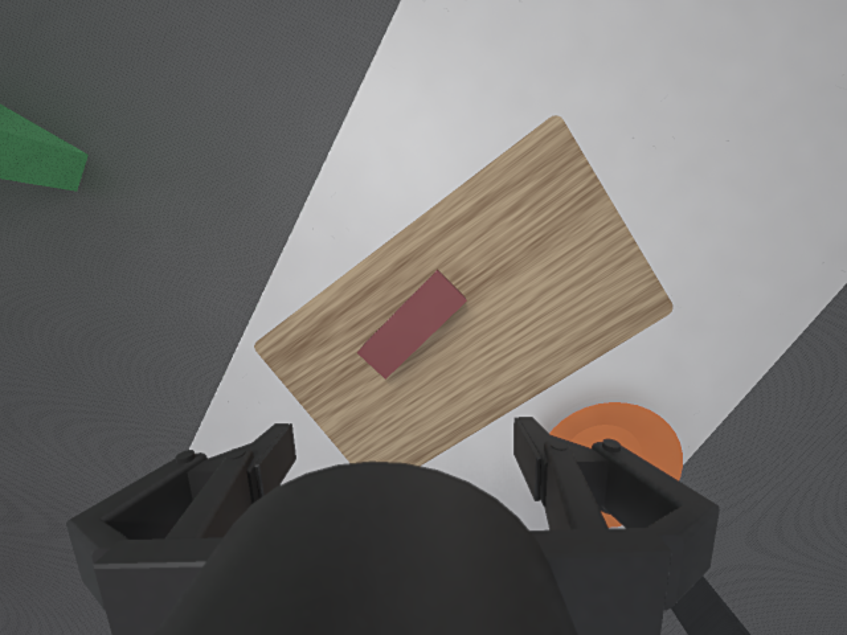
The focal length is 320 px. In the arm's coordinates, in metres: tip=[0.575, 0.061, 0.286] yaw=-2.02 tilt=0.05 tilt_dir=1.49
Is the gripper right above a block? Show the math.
Block: at (412, 324)
Going straight down, the gripper lands at: (426, 316)
Gap right in the image ~ -0.016 m
Gap up in the image ~ -0.009 m
Image right, in the arm's axes = (cos(yaw), sin(yaw)) = (cos(-2.02), sin(-2.02)) = (-0.434, -0.901)
Image up, in the arm's axes = (-sin(yaw), cos(yaw)) = (0.901, -0.434)
Move = gap right * image right + gap up * image up = -0.016 * (-0.434, -0.901) + (-0.009) * (0.901, -0.434) = (-0.001, 0.018) m
Target = tip + move = (0.575, 0.061) + (-0.001, 0.018) = (0.574, 0.079) m
Length of the move = sqrt((-0.001)**2 + 0.018**2) = 0.018 m
Lined up (within 0.02 m)? 0.018 < 0.02, so yes
